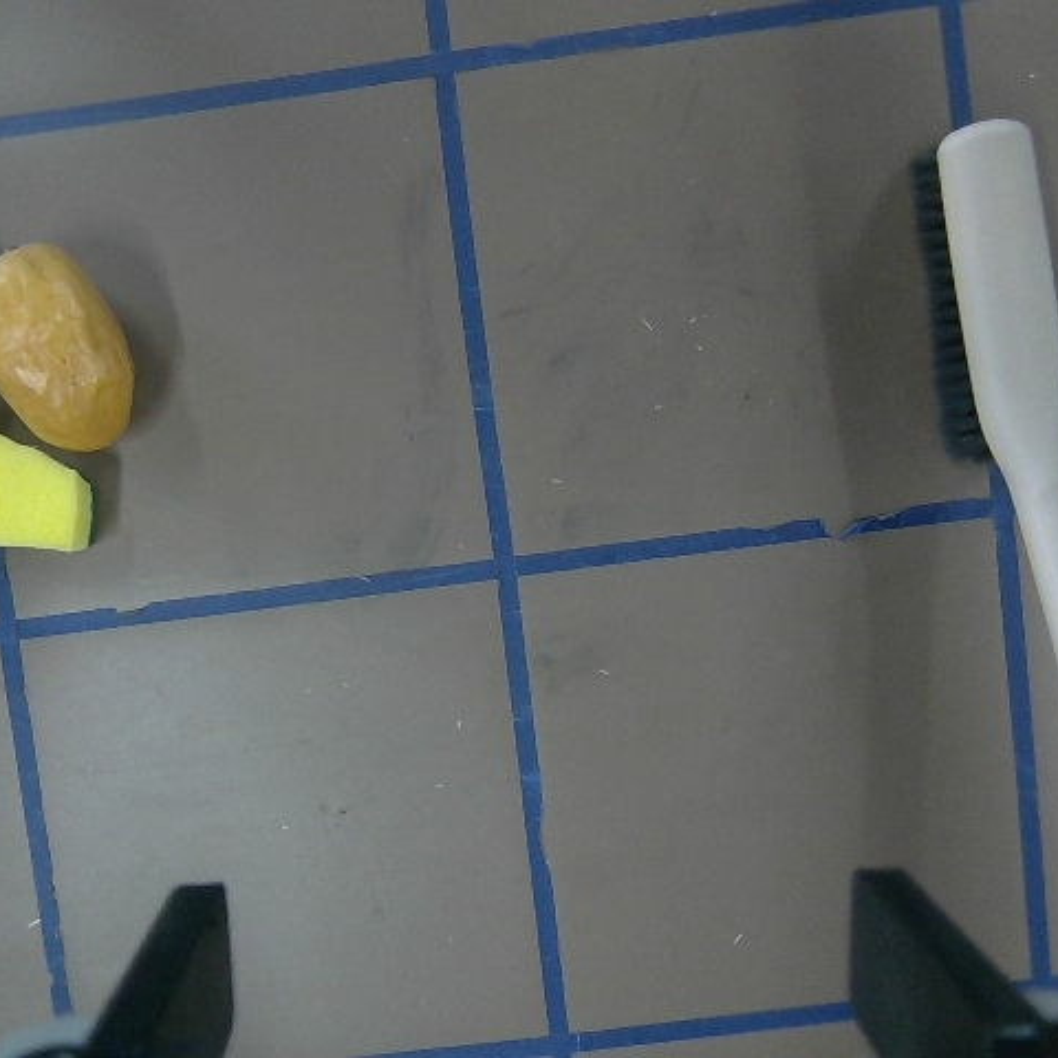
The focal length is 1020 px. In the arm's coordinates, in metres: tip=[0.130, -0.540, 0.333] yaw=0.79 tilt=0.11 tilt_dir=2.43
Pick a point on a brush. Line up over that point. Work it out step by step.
Brush: at (1026, 422)
Where the gripper would land: (494, 655)
Gap right in the picture ≈ 0.223 m
Gap up in the picture ≈ 0.100 m
Picture right, in the arm's axes = (cos(yaw), sin(yaw)) = (cos(0.79), sin(0.79)) = (0.704, 0.710)
Picture up, in the arm's axes = (-sin(yaw), cos(yaw)) = (-0.710, 0.704)
Move = gap right · picture right + gap up · picture up = 0.223 · (0.704, 0.710) + 0.100 · (-0.710, 0.704) = (0.086, 0.229) m
Target = tip + move = (0.130, -0.540) + (0.086, 0.229) = (0.216, -0.311) m
Distance to move = √(0.086² + 0.229²) = 0.245 m
Lined up already (within 0.02 m)? 0.245 ≥ 0.02, so no
